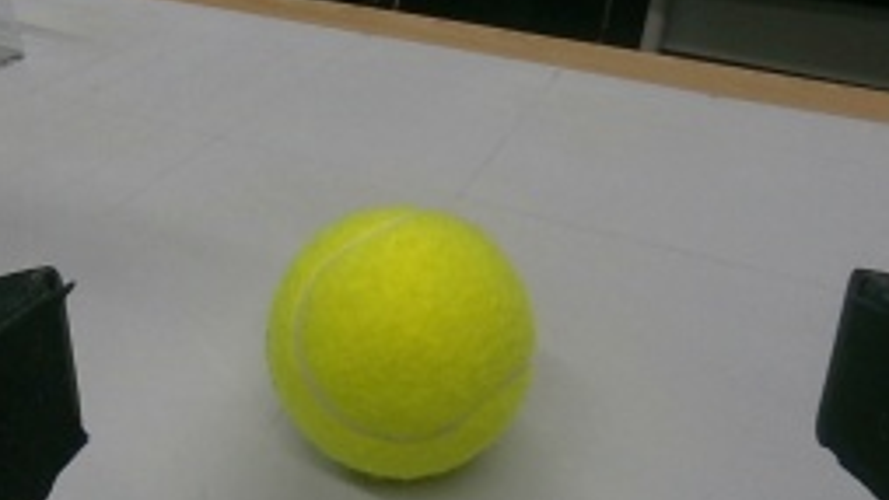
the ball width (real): 61 millimeters
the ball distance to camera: 159 millimeters
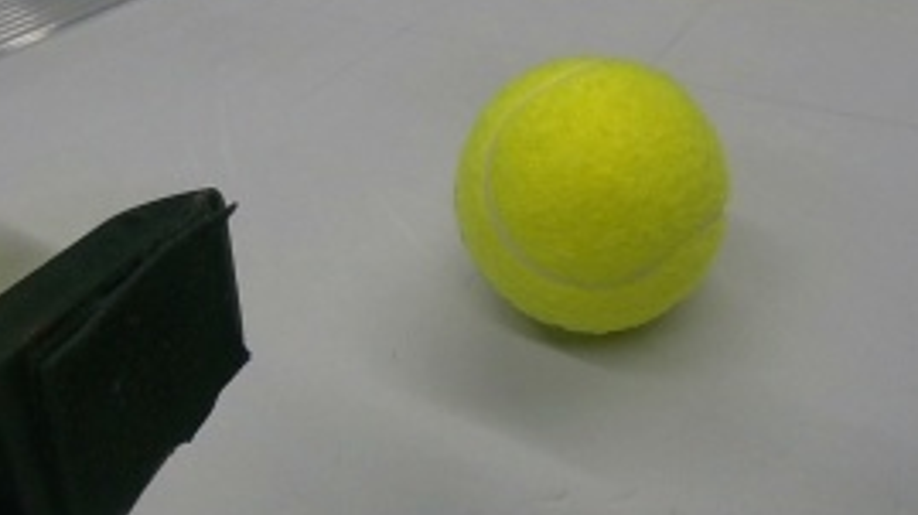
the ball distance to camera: 151 millimeters
